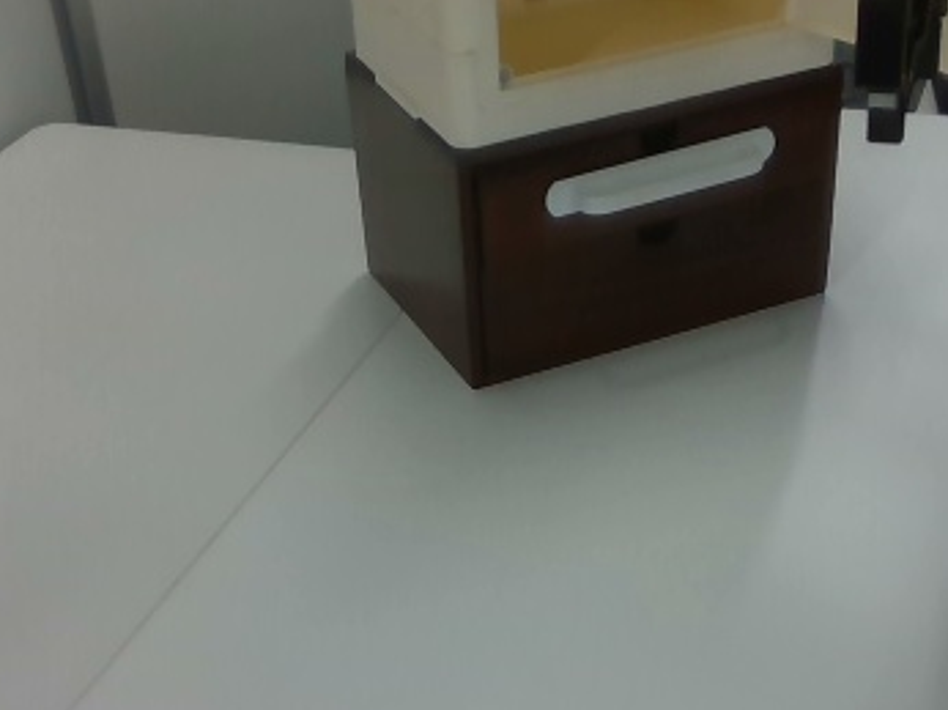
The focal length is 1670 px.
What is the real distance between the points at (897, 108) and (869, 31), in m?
0.062
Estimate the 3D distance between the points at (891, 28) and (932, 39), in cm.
12.7
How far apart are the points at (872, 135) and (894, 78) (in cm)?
5.3
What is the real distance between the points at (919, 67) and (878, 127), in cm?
9.8
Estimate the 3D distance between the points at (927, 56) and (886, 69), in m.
0.112
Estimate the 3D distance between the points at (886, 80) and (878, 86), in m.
0.006
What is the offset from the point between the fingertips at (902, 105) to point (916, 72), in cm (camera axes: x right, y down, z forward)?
1.6, -2.9, 2.8
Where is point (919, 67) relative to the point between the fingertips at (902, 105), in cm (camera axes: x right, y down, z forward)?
1.7, -3.1, 2.5
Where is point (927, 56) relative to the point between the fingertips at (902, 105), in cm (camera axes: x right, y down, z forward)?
2.0, -3.6, 1.8
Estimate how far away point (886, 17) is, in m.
0.948
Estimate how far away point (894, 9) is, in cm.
94.4
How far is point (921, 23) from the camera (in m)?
0.977
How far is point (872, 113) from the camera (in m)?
1.002
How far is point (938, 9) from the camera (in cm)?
104.4
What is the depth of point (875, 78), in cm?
97.1
